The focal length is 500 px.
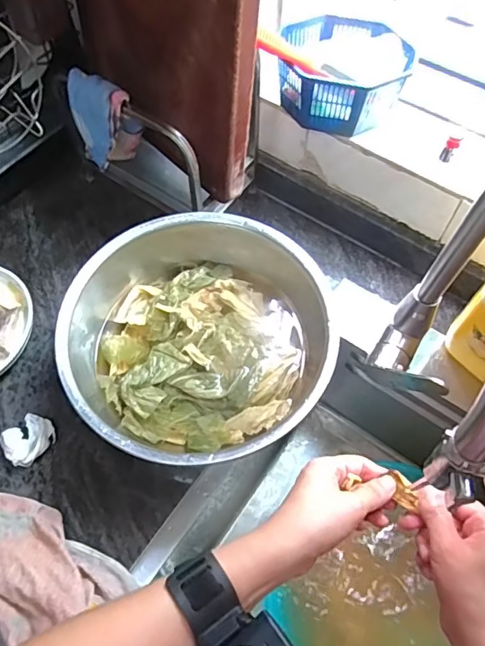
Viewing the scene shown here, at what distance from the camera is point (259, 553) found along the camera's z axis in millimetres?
341

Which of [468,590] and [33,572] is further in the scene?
[33,572]

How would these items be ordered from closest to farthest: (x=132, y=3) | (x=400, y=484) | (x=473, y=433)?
(x=473, y=433)
(x=400, y=484)
(x=132, y=3)

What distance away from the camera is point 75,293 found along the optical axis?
1.727 feet

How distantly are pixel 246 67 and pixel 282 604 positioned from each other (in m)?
0.577

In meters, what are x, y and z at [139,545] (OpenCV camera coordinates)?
(-0.104, 0.225, 0.508)

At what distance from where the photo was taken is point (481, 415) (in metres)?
0.264

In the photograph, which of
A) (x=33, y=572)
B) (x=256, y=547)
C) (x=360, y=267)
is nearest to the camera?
(x=256, y=547)

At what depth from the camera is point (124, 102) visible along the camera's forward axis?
1.792 feet

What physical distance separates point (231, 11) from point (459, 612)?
1.636 ft

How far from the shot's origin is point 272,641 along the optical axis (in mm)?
310

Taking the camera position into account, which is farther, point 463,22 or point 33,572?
point 463,22

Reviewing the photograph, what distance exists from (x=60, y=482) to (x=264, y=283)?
32.1 centimetres

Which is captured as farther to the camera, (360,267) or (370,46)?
(360,267)

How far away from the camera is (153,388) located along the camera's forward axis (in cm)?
54.5

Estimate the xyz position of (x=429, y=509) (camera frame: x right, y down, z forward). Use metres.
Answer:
(0.146, 0.145, 0.390)

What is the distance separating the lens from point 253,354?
560 millimetres

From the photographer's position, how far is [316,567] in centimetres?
59.9

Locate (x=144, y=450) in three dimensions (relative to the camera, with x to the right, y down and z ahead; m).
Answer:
(-0.087, 0.114, 0.446)

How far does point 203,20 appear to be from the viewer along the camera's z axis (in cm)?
46.4

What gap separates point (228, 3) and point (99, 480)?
0.476 meters

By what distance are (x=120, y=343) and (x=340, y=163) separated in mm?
345

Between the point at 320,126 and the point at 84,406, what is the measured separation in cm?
40.1
